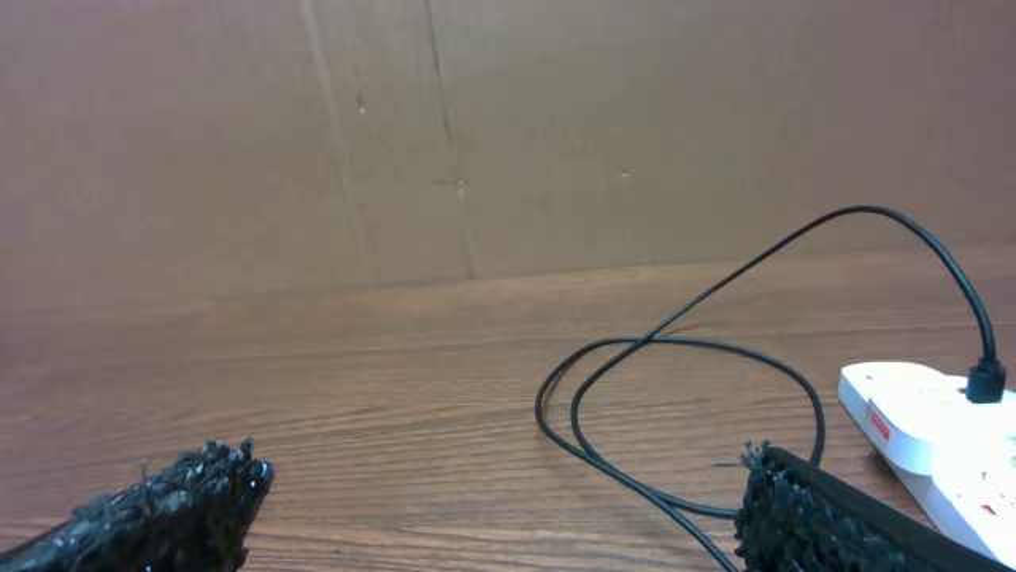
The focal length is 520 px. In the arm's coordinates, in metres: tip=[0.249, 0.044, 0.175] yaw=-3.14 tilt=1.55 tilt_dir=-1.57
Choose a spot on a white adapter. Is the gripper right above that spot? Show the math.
White adapter: at (943, 437)
Going straight down, the gripper lands: below the picture
Offset right in the picture: about 0.203 m
Offset up in the picture: about 0.131 m
Picture right, in the arm's axes = (cos(yaw), sin(yaw)) = (cos(-3.14), sin(-3.14)) = (-1.000, -0.002)
Picture up, in the arm's axes = (-sin(yaw), cos(yaw)) = (0.002, -1.000)
Move = offset right * picture right + offset up * picture up = 0.203 * (-1.000, -0.002) + 0.131 * (0.002, -1.000) = (-0.203, -0.131) m
Goal = tip + move = (0.249, 0.044) + (-0.203, -0.131) = (0.046, -0.087) m
Distance to move = sqrt((-0.203)^2 + (-0.131)^2) = 0.242 m
Lined up (within 0.02 m)? 0.242 >= 0.02, so no
